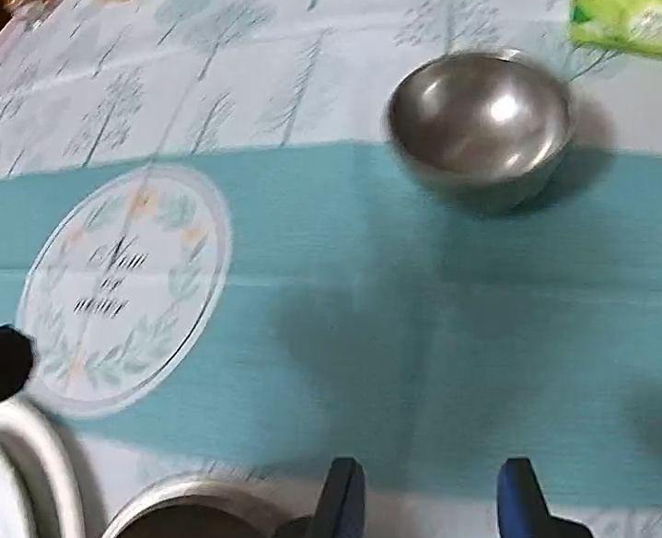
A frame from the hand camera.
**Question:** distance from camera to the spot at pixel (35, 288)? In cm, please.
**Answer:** 42.5 centimeters

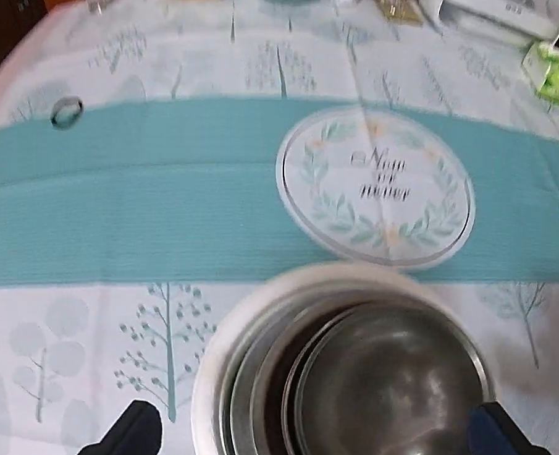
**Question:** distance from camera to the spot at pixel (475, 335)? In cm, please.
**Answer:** 27.9 centimeters

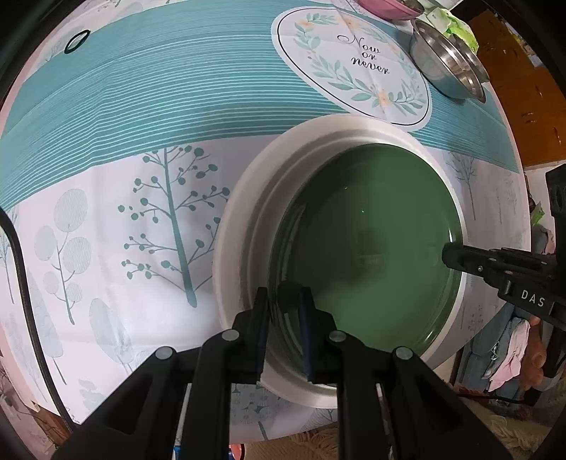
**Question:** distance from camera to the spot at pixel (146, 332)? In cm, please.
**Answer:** 11.8 centimeters

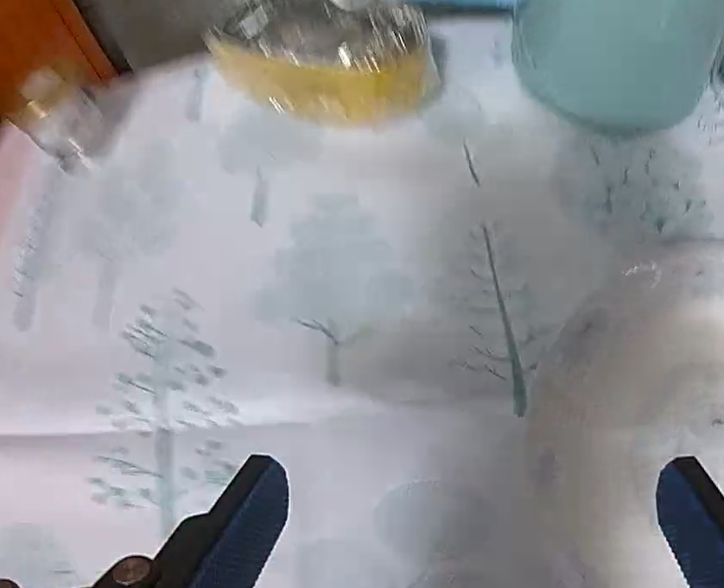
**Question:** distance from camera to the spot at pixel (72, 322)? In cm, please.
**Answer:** 26.7 centimeters

